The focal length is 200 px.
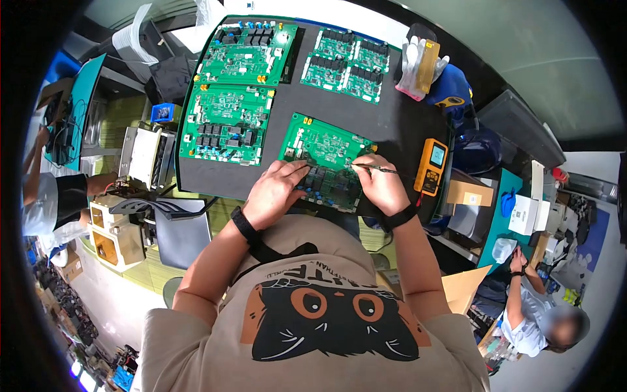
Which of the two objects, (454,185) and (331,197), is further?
(454,185)

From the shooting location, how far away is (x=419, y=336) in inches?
6.94

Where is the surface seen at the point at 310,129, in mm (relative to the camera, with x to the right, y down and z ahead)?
(-38, -148, 408)

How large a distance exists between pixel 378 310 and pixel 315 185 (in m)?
0.287

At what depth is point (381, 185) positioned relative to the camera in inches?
13.25

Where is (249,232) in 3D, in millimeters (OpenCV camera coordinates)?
(-130, 56, 314)

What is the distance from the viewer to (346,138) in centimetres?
42.9

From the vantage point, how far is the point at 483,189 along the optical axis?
657 millimetres

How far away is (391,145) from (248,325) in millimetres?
466

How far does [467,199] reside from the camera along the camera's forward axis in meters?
0.637

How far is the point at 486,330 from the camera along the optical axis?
1319 millimetres

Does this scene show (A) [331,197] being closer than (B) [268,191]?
No

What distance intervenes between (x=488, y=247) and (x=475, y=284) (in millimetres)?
240

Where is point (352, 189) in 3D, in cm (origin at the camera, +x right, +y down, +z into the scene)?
(5.5, -2.1, 45.0)

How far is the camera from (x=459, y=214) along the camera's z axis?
1118 millimetres

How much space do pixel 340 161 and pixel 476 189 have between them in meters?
0.612

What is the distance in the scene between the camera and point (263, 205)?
0.318m

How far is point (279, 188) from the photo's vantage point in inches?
12.84

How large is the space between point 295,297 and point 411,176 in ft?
1.370

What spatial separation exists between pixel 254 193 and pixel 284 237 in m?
0.094

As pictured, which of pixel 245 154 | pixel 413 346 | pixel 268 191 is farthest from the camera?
pixel 245 154

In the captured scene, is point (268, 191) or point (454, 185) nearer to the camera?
point (268, 191)

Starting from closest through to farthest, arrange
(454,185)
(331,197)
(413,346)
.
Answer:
(413,346), (331,197), (454,185)
